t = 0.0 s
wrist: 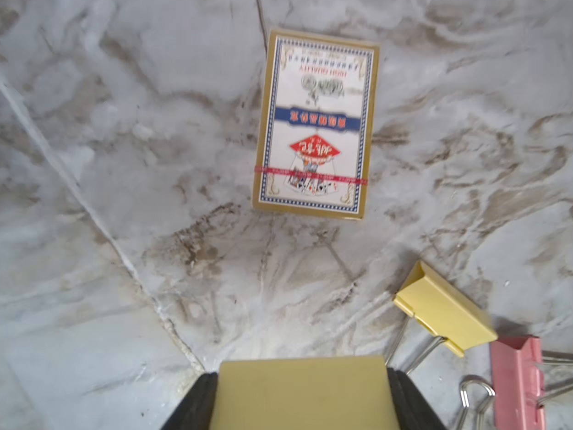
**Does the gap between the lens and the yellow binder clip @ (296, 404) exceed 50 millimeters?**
Yes

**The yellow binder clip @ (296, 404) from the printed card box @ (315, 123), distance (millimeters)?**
Around 119 millimeters, point to point.

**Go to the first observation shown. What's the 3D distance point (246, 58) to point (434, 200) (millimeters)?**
I'd say 132 millimeters.

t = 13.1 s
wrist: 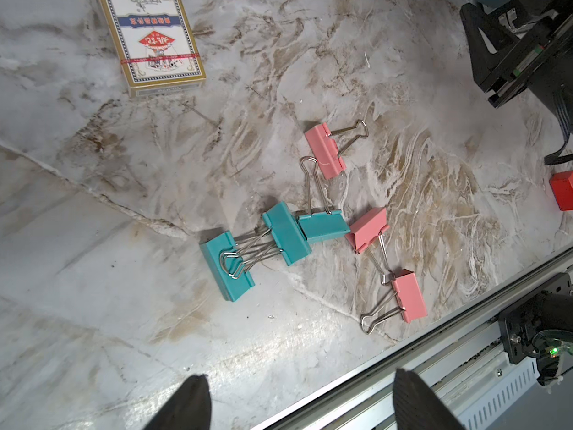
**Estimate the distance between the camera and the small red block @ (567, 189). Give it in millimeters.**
Roughly 494 millimeters from the viewpoint.

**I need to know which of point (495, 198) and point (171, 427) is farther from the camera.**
My answer is point (495, 198).

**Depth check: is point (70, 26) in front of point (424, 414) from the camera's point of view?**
No

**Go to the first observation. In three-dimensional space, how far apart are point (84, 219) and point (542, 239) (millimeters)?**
It's about 262 millimeters.

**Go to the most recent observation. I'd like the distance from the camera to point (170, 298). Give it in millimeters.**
Maybe 250 millimeters.

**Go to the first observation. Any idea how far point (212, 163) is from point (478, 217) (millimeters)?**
157 millimeters

